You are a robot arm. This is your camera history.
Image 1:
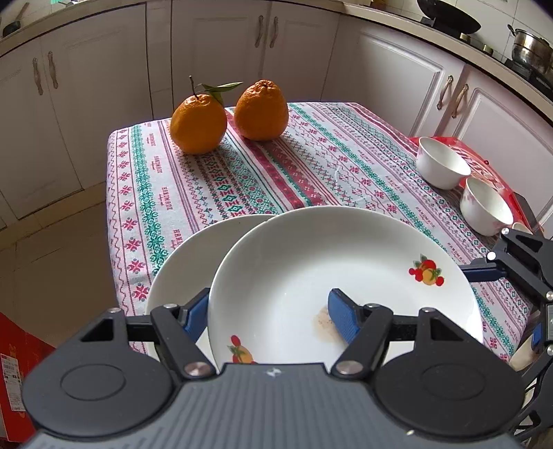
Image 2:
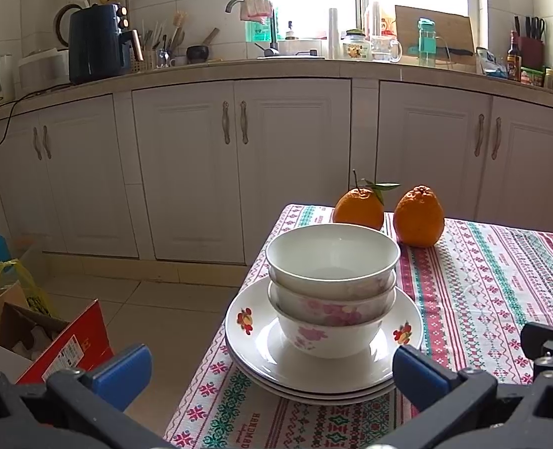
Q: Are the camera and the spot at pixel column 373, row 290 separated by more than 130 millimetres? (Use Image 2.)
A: yes
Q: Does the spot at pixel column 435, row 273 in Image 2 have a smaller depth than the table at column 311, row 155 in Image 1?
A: no
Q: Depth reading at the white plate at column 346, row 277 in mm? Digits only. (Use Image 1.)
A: 177
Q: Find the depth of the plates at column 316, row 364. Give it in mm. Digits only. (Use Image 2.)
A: 300
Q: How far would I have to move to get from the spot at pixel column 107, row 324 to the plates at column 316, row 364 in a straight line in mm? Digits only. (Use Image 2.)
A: 1181
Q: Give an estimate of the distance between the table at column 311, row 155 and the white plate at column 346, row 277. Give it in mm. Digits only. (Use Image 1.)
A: 241
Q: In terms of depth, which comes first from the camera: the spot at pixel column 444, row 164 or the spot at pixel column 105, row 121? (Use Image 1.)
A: spot at pixel column 444, row 164
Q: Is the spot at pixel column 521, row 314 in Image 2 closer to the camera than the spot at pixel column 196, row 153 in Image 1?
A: no
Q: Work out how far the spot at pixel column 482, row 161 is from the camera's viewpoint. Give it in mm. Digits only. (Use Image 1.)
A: 560
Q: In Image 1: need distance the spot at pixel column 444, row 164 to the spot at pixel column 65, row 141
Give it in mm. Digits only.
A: 1143
